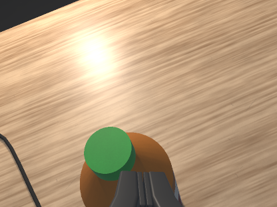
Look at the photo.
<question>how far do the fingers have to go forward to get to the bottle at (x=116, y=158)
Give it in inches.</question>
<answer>1.6 in</answer>
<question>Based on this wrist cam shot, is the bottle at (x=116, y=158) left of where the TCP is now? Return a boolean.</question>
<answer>True</answer>
